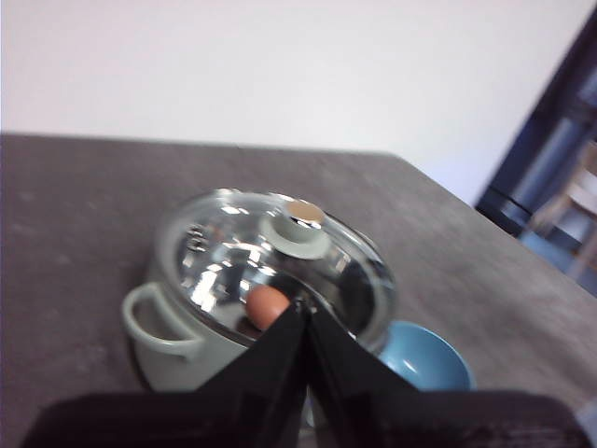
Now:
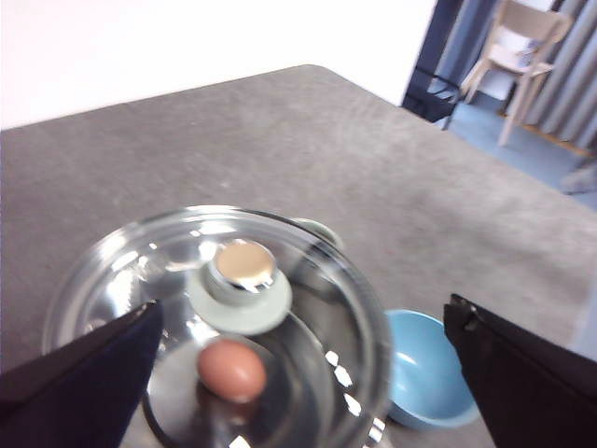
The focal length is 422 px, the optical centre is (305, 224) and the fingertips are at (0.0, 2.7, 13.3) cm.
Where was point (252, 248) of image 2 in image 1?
[311, 207]
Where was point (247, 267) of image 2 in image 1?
[305, 215]
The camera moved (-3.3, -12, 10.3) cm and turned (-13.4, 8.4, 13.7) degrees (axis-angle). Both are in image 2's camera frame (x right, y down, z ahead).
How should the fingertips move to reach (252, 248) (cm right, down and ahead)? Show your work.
Match in image 1: (311, 207)
Lens distortion: small
With the camera's turn undone = (311, 207) rotated by (13.4, -8.4, -13.7) degrees = (232, 112)
Shift in y = 112 - 248 = -136 px
Pixels from centre = 112 - 224 = -112 px
Depth = (focal length × move down - pixels from centre × move ahead) / shift = (422 × (-12) - (-112) × 10.3) / (-136) = (-5064 - (-1153.6)) / (-136) = -3910.4 / (-136) = 28.8 cm
Right of the camera = (x - centre x) × depth / focal length = (252 - 305) × 28.8 / 422 = -3.6 cm
Down from the camera = (y - centre y) × depth / focal length = (248 - 224) × 28.8 / 422 = 1.6 cm
From the fingertips = (right, down, depth) - fingertips = (-3.6, 1.6, 28.8) - (0.0, 2.7, 13.3) = (-3.6, -1.1, 15.5) cm
Would closing now pinch that exact spot? no
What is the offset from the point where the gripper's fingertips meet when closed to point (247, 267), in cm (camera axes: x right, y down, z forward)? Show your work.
Match in image 1: (305, 215)
Lens distortion: small
With the camera's turn undone = (305, 215) rotated by (13.4, -8.4, -13.7) degrees = (228, 122)
Shift in y = 122 - 267 = -145 px
Pixels from centre = 122 - 224 = -102 px
Depth = (focal length × move down - pixels from centre × move ahead) / shift = (422 × (-12) - (-102) × 10.3) / (-145) = (-5064 - (-1050.6)) / (-145) = -4013.4 / (-145) = 27.7 cm
Right of the camera = (x - centre x) × depth / focal length = (247 - 305) × 27.7 / 422 = -3.8 cm
Down from the camera = (y - centre y) × depth / focal length = (267 - 224) × 27.7 / 422 = 2.8 cm
From the fingertips = (right, down, depth) - fingertips = (-3.8, 2.8, 27.7) - (0.0, 2.7, 13.3) = (-3.8, 0.1, 14.4) cm
Would closing now pinch that exact spot? no
